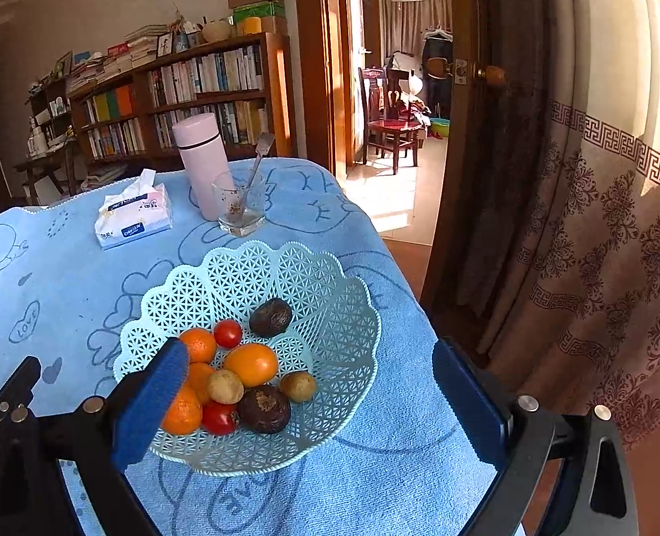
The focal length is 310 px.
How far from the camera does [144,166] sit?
1541 mm

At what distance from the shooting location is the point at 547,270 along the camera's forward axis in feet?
1.87

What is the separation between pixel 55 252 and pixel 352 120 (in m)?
2.47

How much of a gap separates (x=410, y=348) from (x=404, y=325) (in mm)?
25

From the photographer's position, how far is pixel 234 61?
107.7 centimetres

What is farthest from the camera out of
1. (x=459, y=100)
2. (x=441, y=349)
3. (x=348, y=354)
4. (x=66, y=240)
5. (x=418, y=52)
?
(x=418, y=52)

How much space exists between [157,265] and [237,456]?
11.04 inches

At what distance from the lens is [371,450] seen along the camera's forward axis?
0.618 ft

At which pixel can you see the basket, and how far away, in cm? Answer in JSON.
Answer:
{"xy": [341, 297], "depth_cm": 26.2}

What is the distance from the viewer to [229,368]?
0.715 ft

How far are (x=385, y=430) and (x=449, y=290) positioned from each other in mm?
1055

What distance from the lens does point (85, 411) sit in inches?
2.12

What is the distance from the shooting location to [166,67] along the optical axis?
1141 mm

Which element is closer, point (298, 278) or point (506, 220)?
point (298, 278)

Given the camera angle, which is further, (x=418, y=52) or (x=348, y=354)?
(x=418, y=52)

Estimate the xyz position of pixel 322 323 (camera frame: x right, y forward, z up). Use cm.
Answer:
(-0.7, 27.0, -5.0)

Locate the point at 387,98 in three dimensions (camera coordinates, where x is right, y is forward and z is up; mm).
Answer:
(608, 2675, 1685)

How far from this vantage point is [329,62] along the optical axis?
1164 millimetres
